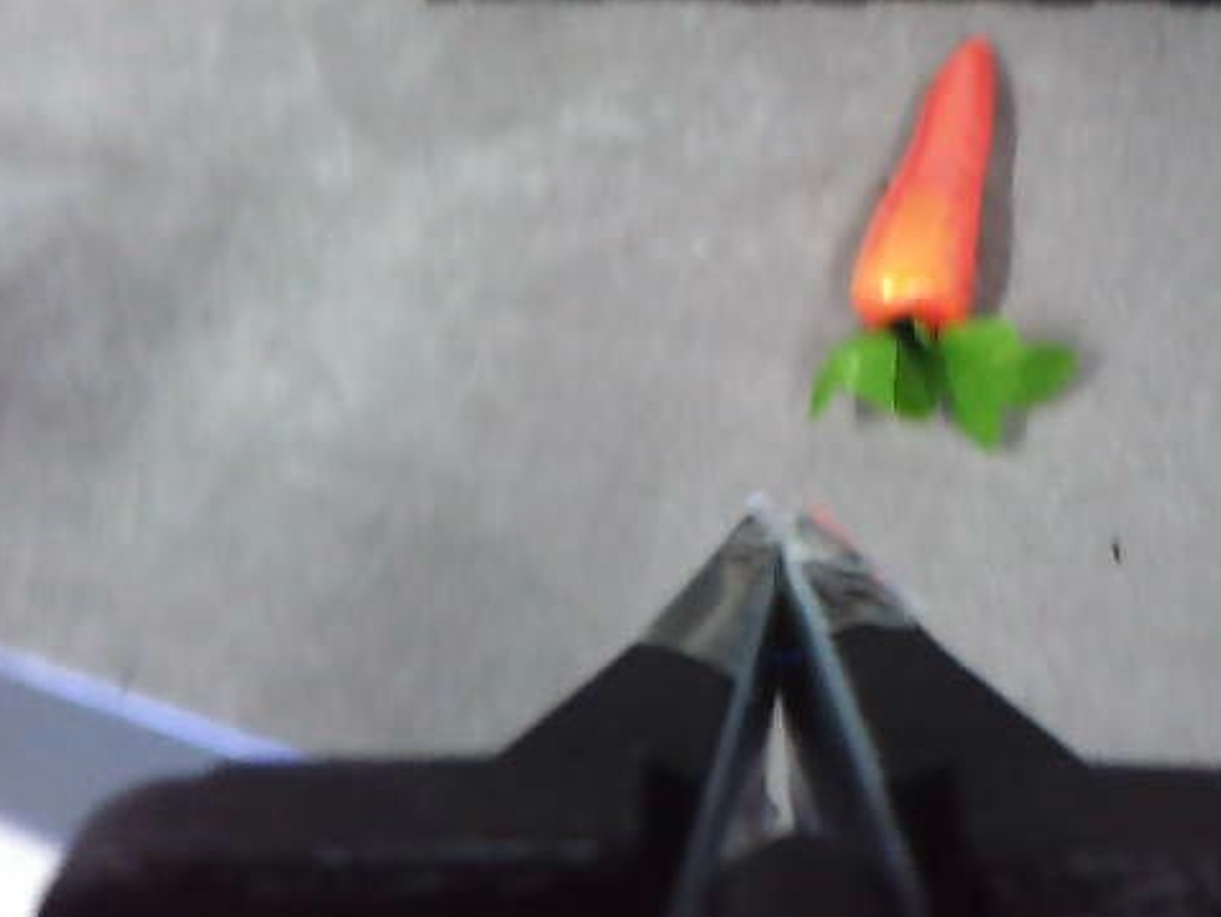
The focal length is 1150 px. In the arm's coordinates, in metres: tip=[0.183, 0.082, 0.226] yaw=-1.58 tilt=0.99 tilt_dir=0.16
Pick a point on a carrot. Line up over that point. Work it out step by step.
Carrot: at (918, 261)
Where the gripper would land: (971, 860)
Gap right in the picture ≈ 0.002 m
Gap up in the picture ≈ 0.169 m
Picture right, in the arm's axes = (cos(yaw), sin(yaw)) = (cos(-1.58), sin(-1.58)) = (-0.009, -1.000)
Picture up, in the arm's axes = (-sin(yaw), cos(yaw)) = (1.000, -0.009)
Move = gap right * picture right + gap up * picture up = 0.002 * (-0.009, -1.000) + 0.169 * (1.000, -0.009) = (0.169, -0.004) m
Goal = tip + move = (0.183, 0.082) + (0.169, -0.004) = (0.352, 0.078) m
Distance to move = sqrt(0.169^2 + (-0.004)^2) = 0.169 m
Already lined up (within 0.02 m)? 0.169 >= 0.02, so no
